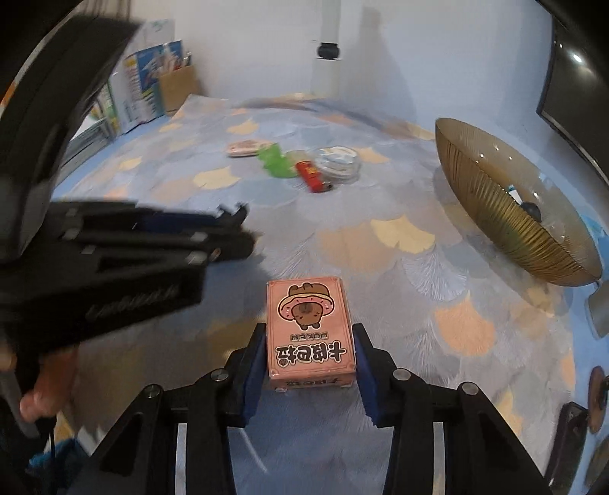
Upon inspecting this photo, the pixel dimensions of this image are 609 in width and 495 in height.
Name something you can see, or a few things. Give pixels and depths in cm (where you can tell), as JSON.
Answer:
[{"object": "pink card box", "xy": [310, 328], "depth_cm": 10.9}, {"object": "bowl", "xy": [506, 213]}]

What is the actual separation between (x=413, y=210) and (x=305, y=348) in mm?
170

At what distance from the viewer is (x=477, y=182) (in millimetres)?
136

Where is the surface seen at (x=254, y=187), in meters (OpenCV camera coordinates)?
(-0.050, -0.078, 0.211)

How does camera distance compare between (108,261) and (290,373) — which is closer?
(108,261)

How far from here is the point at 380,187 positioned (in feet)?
0.728

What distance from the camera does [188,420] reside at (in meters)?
0.052

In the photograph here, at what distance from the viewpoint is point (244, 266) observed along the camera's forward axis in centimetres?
15.6

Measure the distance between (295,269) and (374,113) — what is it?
30.6 centimetres

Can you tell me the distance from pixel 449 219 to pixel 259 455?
0.803 ft

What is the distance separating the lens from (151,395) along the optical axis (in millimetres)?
59

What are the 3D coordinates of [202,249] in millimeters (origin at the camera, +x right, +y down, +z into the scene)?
(-46, -9, 95)

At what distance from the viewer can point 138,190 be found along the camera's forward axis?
8.28 inches

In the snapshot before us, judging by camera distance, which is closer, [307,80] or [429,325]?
[429,325]

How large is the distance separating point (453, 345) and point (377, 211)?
0.419 feet

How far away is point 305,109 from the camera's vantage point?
0.315m

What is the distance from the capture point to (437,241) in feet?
0.587

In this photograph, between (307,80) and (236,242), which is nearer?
(236,242)
